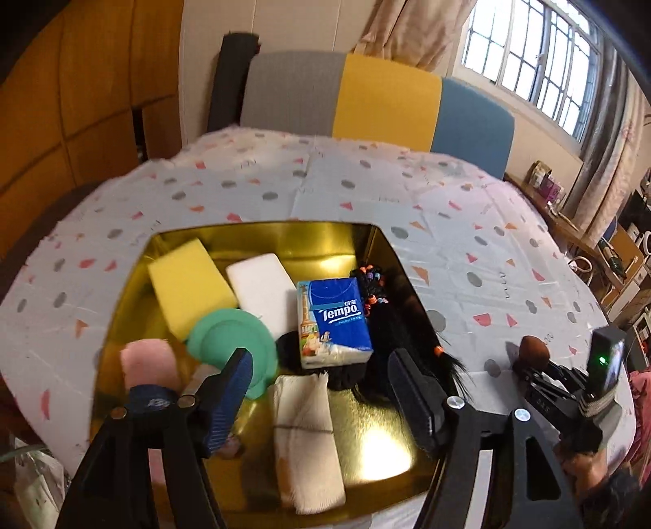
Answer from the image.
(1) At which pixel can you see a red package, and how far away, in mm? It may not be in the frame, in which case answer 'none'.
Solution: none
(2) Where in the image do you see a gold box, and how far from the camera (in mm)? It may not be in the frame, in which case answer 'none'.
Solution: (379, 444), 174 millimeters
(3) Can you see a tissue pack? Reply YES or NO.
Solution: YES.
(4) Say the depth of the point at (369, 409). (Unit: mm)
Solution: Around 194 millimeters.
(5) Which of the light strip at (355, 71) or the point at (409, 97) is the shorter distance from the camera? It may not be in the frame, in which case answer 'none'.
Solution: none
